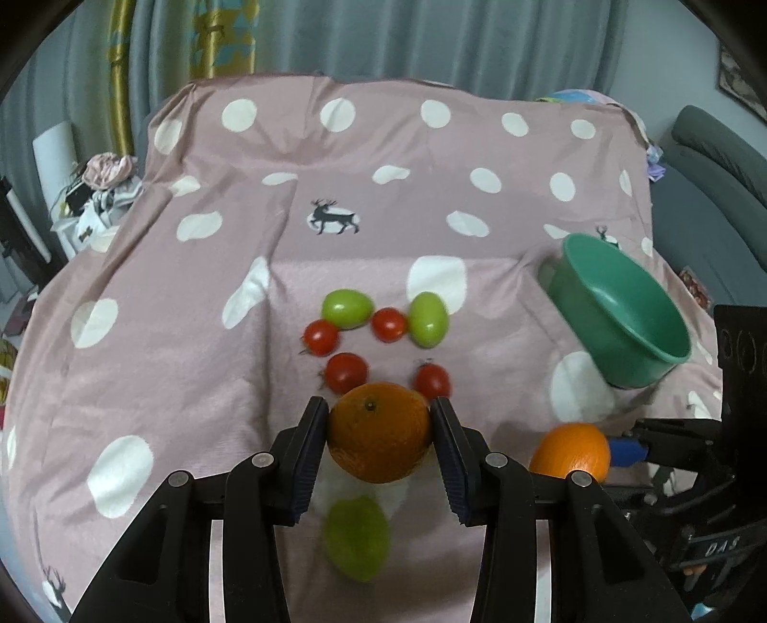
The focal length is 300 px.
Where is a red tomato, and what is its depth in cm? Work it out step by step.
Pixel: (389, 325)
Edges: (376, 312), (401, 337)
Size in the image = sqrt((401 - 376)**2 + (337 - 312)**2) = 35 px
Real size ~ 2.9 cm
Depth = focal length * real size / size in the image = 300 * 2.9 / 35 = 24.9 cm
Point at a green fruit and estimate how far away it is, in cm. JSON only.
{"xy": [355, 533], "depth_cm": 12.2}
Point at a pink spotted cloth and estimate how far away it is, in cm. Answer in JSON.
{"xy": [161, 360], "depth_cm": 19.9}
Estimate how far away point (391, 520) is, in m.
0.153
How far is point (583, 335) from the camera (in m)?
0.231
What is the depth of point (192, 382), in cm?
19.3
